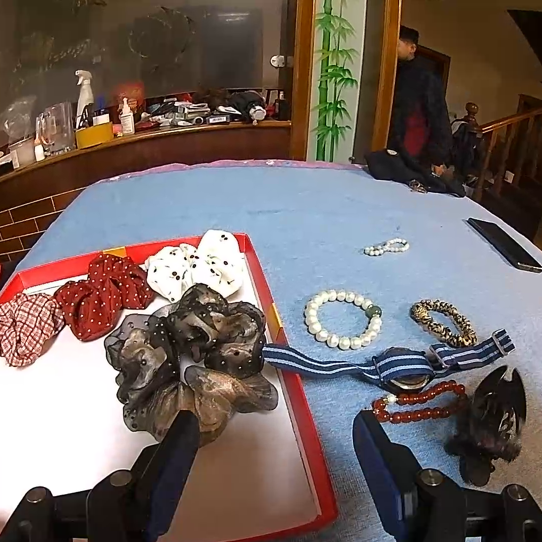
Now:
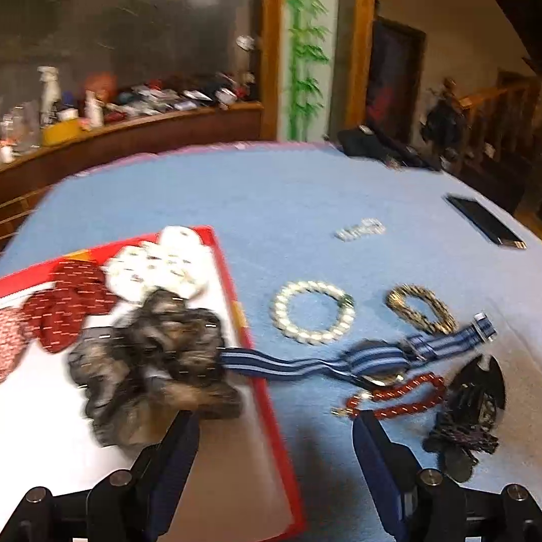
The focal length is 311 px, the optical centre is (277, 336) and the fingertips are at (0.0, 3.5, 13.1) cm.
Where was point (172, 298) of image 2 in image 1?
[214, 294]
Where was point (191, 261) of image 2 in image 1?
[230, 263]
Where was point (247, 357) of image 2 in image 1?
[285, 353]
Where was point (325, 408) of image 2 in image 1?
[354, 408]
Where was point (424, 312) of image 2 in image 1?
[447, 325]
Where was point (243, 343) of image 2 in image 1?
[280, 341]
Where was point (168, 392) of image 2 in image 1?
[206, 381]
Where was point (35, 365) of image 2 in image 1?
[64, 351]
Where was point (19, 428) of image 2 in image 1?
[44, 410]
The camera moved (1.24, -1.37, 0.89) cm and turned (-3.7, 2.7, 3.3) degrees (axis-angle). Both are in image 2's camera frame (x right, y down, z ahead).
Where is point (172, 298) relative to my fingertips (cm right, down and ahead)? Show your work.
Same point in image 1: (214, 294)
Lens distortion: too large to triangulate
Estimated depth ≈ 17.9 cm
Right of the camera ≈ -6.3 cm
Down from the camera ≈ -2.3 cm
Offset = (right, down, depth) - fingertips = (-6.3, -2.3, 17.9) - (0.0, 3.5, 13.1) = (-6.3, -5.8, 4.8) cm
Between the fingers? no
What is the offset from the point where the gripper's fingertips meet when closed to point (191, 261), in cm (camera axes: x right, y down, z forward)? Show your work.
Same point in image 1: (230, 263)
Lens distortion: too large to triangulate
Estimated depth ≈ 21.7 cm
Right of the camera ≈ -6.3 cm
Down from the camera ≈ -5.5 cm
Offset = (right, down, depth) - fingertips = (-6.3, -5.5, 21.7) - (0.0, 3.5, 13.1) = (-6.3, -9.0, 8.6) cm
Between the fingers? no
